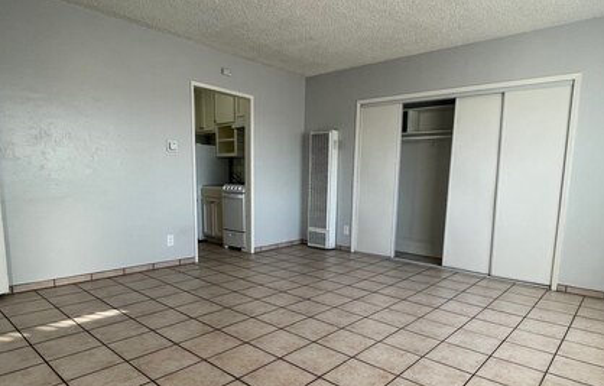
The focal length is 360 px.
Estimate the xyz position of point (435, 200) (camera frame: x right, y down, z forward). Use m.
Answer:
(1.84, 0.12, 4.87)

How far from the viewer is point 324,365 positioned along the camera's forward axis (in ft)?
6.73

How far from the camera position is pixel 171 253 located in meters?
4.36

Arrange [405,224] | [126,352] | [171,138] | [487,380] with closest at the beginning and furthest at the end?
[487,380], [126,352], [171,138], [405,224]

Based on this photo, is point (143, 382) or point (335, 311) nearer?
point (143, 382)

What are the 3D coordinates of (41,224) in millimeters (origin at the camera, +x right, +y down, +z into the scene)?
(-2342, 313, 3408)

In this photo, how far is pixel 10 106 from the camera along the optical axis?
3.26 metres

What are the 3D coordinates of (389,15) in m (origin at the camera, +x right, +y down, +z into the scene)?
(0.83, -1.62, 3.51)

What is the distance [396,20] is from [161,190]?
3054mm

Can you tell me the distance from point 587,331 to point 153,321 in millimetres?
3254

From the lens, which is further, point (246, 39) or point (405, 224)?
point (405, 224)

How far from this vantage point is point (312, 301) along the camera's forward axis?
10.3 ft

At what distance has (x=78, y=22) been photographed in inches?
143

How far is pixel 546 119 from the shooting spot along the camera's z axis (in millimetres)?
3573

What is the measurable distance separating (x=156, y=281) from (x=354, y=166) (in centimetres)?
296

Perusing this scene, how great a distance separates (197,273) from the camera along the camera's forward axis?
13.3ft

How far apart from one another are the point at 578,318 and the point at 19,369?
3911mm

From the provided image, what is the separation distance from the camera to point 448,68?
4271mm

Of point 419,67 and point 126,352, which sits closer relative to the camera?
point 126,352

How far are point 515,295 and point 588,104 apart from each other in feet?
6.24

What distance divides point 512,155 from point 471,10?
1483 millimetres

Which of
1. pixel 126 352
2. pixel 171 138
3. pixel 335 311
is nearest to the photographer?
pixel 126 352

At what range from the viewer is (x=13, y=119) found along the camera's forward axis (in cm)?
327
